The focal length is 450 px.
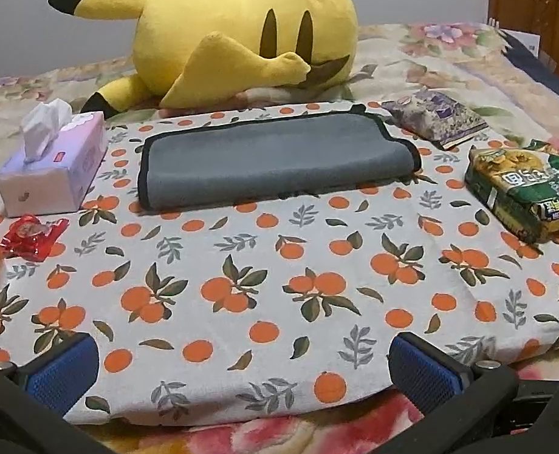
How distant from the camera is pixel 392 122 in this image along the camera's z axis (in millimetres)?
610

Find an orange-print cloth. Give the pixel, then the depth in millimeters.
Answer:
[243, 286], 350 millimeters

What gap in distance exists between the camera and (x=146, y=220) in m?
0.427

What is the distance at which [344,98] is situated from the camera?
0.760 m

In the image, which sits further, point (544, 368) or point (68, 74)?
point (68, 74)

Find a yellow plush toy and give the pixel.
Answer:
(237, 37)

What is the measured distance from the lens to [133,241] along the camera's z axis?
1.314 ft

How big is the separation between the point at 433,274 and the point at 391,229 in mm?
67

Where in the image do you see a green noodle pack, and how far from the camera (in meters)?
(538, 192), 0.387 meters

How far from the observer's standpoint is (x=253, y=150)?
1.678 ft

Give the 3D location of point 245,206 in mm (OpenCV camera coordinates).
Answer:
(-33, -20, 442)

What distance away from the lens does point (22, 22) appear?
1.443m

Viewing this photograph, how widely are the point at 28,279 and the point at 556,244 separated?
49.5cm

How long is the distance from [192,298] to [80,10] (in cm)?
54.8

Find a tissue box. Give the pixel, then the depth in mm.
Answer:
(54, 170), 412 mm

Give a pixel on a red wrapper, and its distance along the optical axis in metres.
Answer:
(33, 237), 0.386 metres

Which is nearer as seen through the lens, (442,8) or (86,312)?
(86,312)

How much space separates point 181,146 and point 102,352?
0.303 meters

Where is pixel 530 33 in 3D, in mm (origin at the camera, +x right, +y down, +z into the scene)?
(1040, -788, 1522)

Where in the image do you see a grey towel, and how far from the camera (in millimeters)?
[273, 158], 489 millimeters

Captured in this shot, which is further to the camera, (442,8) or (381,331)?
(442,8)

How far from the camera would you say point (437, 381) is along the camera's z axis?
0.107 meters

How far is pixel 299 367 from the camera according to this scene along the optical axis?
28.6cm
